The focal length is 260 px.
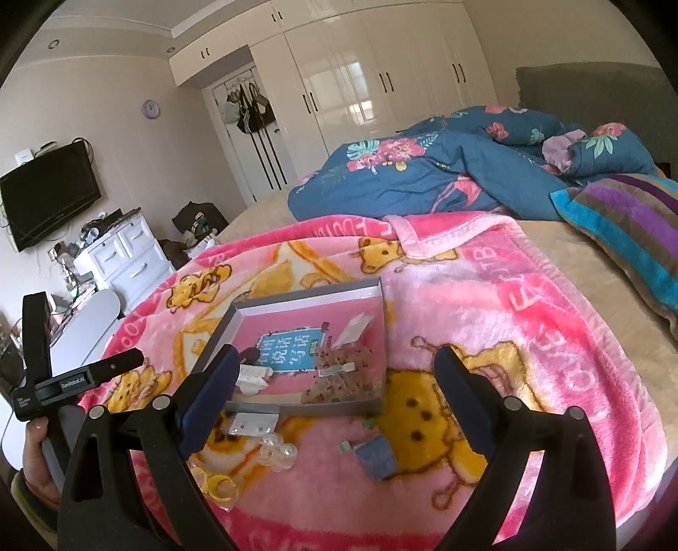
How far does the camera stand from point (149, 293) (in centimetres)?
133.7

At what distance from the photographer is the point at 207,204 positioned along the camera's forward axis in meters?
2.205

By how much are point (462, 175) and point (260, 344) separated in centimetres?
60.8

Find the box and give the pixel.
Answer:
[305,409]

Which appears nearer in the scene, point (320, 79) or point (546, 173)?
point (546, 173)

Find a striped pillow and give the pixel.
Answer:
(627,221)

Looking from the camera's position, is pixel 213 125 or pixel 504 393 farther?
pixel 213 125

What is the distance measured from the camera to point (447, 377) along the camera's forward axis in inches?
3.66

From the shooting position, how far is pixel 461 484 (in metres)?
0.163

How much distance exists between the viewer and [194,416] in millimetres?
68

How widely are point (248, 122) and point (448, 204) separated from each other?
317.1 cm

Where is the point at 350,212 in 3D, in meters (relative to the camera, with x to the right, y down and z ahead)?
(0.033, -0.166, 0.636)

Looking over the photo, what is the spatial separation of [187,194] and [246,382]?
8.584 ft

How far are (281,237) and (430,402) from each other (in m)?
0.612

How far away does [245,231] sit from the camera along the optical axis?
1.129 metres

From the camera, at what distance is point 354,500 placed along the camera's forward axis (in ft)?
0.603

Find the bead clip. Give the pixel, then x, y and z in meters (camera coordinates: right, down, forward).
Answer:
(278, 454), at (-0.063, 0.188, 0.228)

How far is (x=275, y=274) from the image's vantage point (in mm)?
631

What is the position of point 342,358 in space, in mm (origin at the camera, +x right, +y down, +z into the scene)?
(7, 102, 320)

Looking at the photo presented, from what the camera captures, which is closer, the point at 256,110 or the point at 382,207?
the point at 382,207

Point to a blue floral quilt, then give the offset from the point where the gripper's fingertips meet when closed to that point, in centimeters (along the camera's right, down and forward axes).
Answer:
(445, 178), offset (27.4, -29.0, 45.7)
